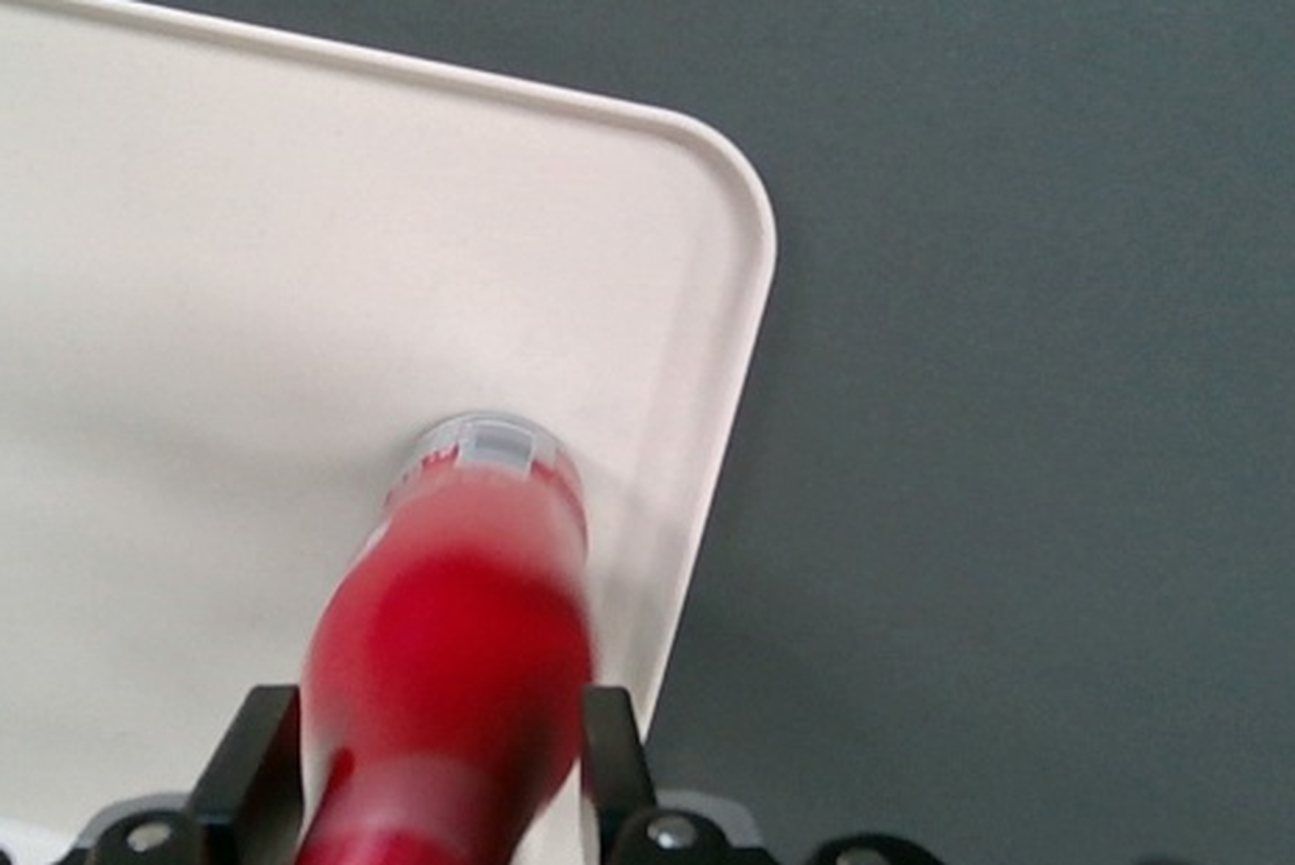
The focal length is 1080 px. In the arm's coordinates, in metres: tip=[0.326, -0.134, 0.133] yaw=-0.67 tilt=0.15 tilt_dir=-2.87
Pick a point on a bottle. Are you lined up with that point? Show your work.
Bottle: pixel (451, 652)
Where the gripper would land: (499, 451)
Gap right in the picture ~ 0.006 m (measured in the arm's xy plane; from this camera angle, the point appears left of the landing spot)
Gap up in the picture ~ 0.019 m (measured in the arm's xy plane; from this camera angle, the point appears below the landing spot)
Picture right, in the arm's axes = (cos(yaw), sin(yaw)) = (cos(-0.67), sin(-0.67)) = (0.784, -0.621)
Picture up, in the arm's axes = (-sin(yaw), cos(yaw)) = (0.621, 0.784)
Move = gap right * picture right + gap up * picture up = 0.006 * (0.784, -0.621) + 0.019 * (0.621, 0.784) = (0.017, 0.011) m
Goal = tip + move = (0.326, -0.134) + (0.017, 0.011) = (0.343, -0.123) m
Distance to move = sqrt(0.017**2 + 0.011**2) = 0.02025 m
Lined up (within 0.02 m)? 0.02025 >= 0.02, so no
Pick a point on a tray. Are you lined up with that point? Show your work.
Tray: pixel (6, 346)
Where the gripper would land: (499, 451)
Gap right in the picture ~ -0.132 m
Gap up in the picture ~ 0.030 m
Picture right, in the arm's axes = (cos(yaw), sin(yaw)) = (cos(-0.67), sin(-0.67)) = (0.784, -0.621)
Picture up, in the arm's axes = (-sin(yaw), cos(yaw)) = (0.621, 0.784)
Move = gap right * picture right + gap up * picture up = -0.132 * (0.784, -0.621) + 0.030 * (0.621, 0.784) = (-0.085, 0.105) m
Goal = tip + move = (0.326, -0.134) + (-0.085, 0.105) = (0.241, -0.029) m
Distance to move = sqrt((-0.085)**2 + 0.105**2) = 0.135 m
Lined up (within 0.02 m)? 0.135 >= 0.02, so no
